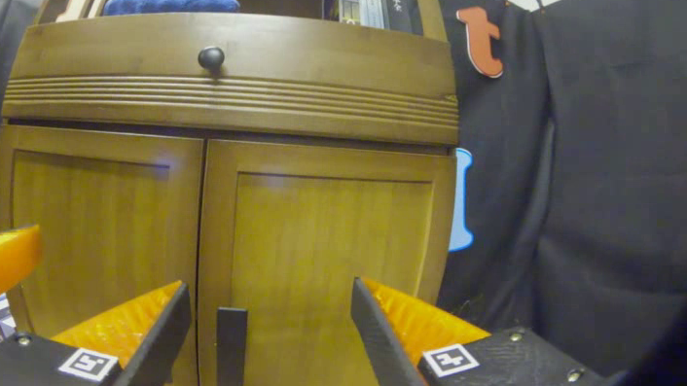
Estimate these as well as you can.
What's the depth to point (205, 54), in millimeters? 240 mm
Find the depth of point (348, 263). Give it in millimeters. 312 mm
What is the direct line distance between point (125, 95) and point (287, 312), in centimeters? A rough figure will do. 30 cm
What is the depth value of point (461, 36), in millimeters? 799 mm
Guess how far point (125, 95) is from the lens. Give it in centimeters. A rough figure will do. 23 cm
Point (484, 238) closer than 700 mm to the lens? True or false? false
